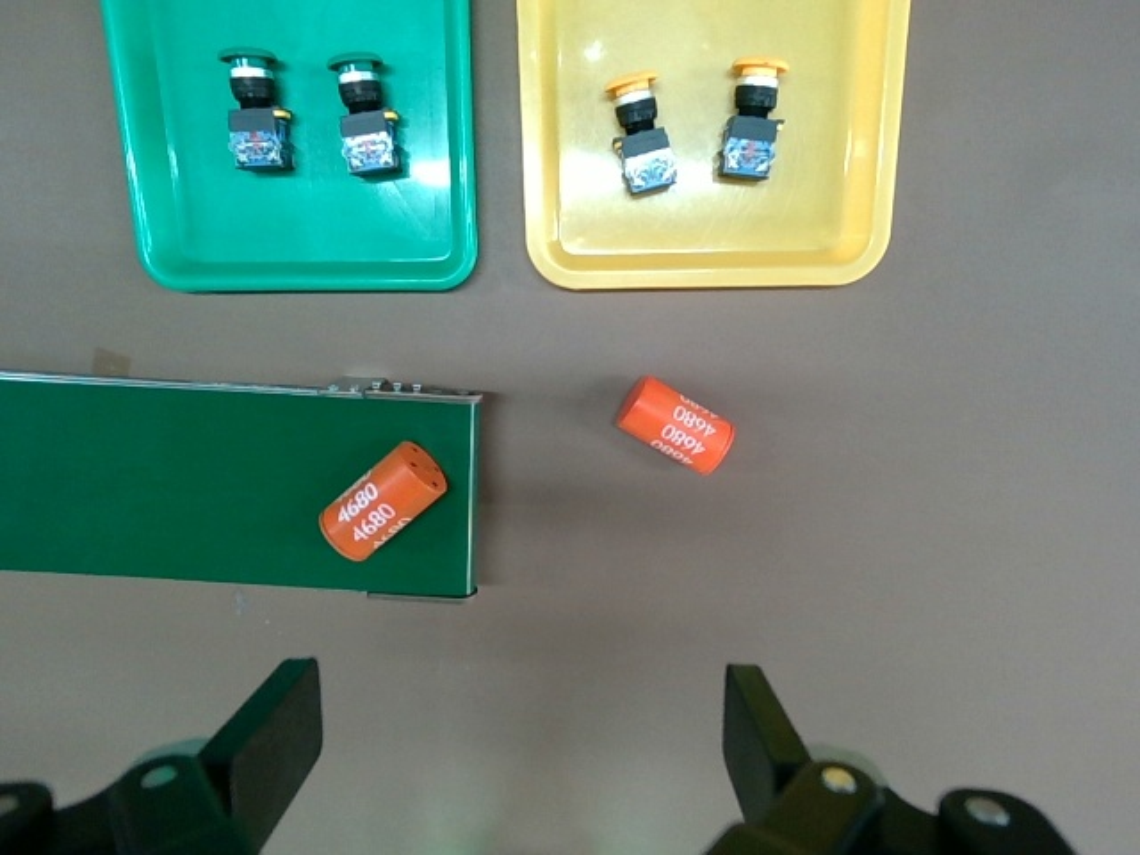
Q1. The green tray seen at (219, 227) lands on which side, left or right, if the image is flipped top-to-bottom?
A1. left

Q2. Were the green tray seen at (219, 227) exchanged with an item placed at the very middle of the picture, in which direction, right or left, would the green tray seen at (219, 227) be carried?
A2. right

